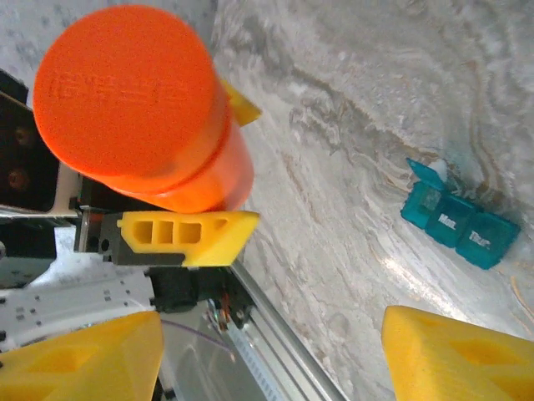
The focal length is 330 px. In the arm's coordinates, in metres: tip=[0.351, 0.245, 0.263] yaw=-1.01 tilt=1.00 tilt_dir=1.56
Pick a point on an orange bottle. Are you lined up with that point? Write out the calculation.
Orange bottle: pixel (132, 108)
Spot straight below the gripper: (532, 249)
Error right in the image ~ -0.013 m
Error up in the image ~ 0.060 m
Image right, in the arm's axes = (cos(yaw), sin(yaw)) = (cos(-1.01), sin(-1.01)) = (0.532, -0.847)
Image up, in the arm's axes = (-sin(yaw), cos(yaw)) = (0.847, 0.532)
Move = error right * image right + error up * image up = -0.013 * (0.532, -0.847) + 0.060 * (0.847, 0.532) = (0.044, 0.043) m
Goal = tip + move = (0.351, 0.245) + (0.044, 0.043) = (0.395, 0.288) m
Distance to move = sqrt(0.044**2 + 0.043**2) = 0.062 m
Lined up (within 0.02 m)? 0.062 >= 0.02, so no
